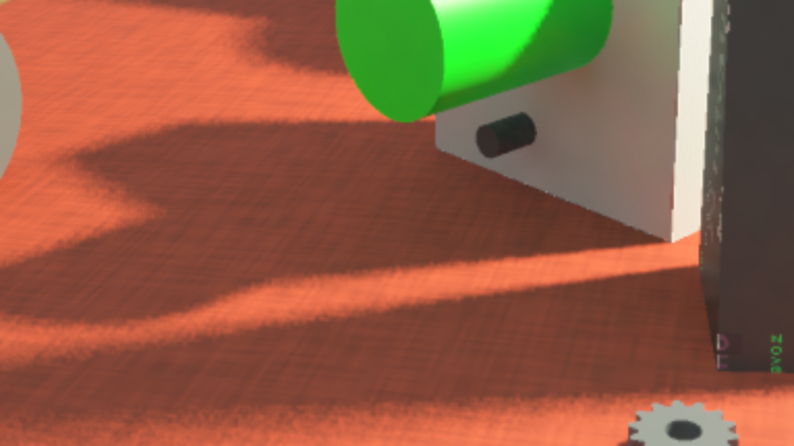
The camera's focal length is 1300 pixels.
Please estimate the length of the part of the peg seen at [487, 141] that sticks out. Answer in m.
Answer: 0.015
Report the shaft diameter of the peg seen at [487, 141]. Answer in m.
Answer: 0.010
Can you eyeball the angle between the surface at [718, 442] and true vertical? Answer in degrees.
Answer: 85
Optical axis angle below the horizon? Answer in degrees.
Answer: 25
